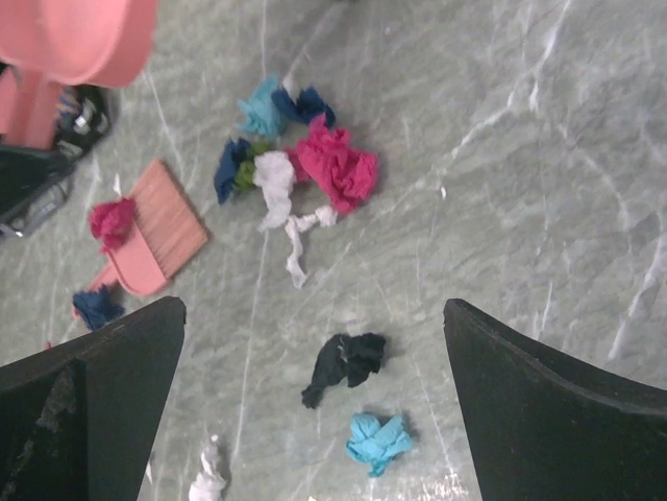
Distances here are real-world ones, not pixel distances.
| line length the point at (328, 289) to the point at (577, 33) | 0.263 metres |
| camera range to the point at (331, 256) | 0.379 metres |
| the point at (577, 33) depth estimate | 0.320 metres |
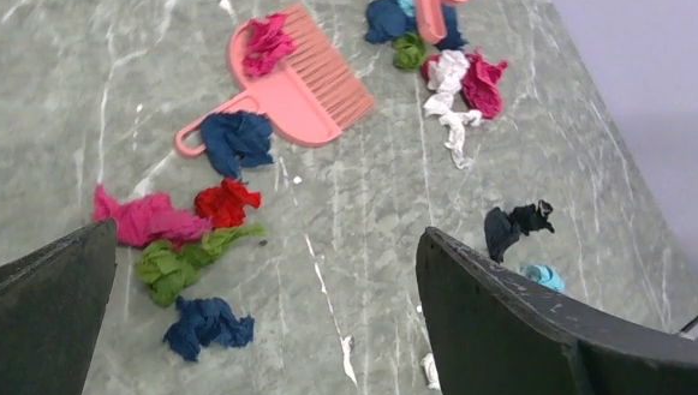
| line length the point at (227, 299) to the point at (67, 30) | 0.209 metres |
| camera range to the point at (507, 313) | 0.091 metres |
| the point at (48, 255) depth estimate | 0.104 metres |
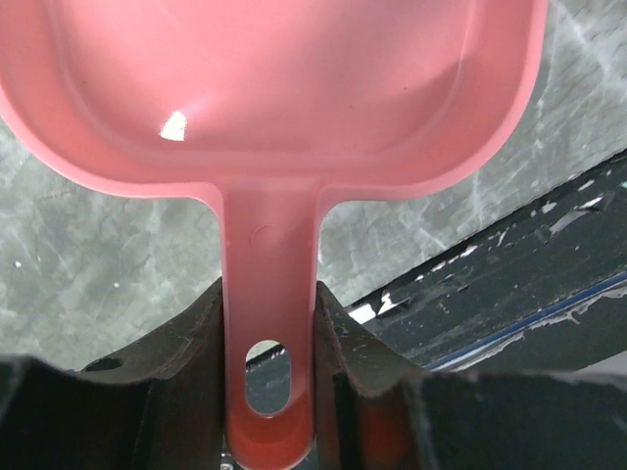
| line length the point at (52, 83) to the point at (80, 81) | 0.008 metres |
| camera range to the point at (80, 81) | 0.123 metres |
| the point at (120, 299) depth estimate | 0.202 metres |
